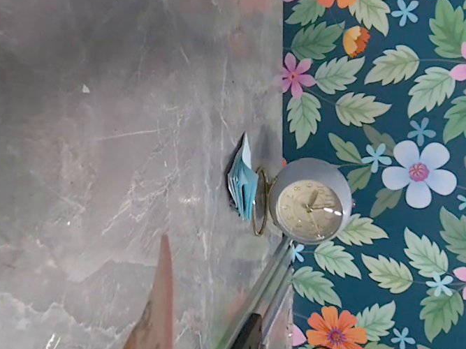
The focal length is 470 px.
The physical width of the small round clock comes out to 8.7 centimetres.
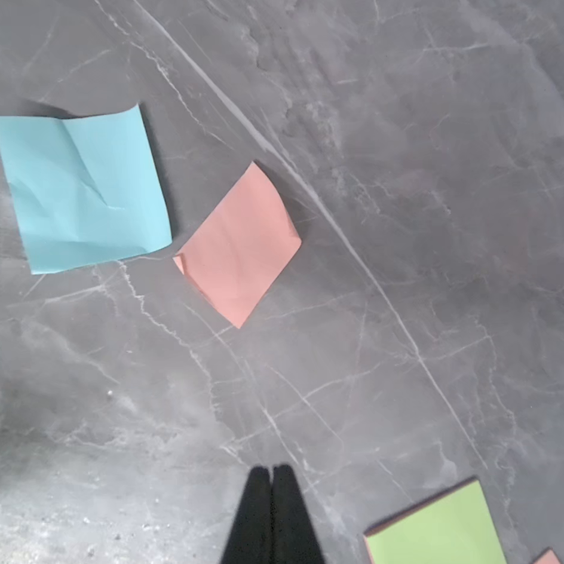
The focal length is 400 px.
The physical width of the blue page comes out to 7.3 centimetres.
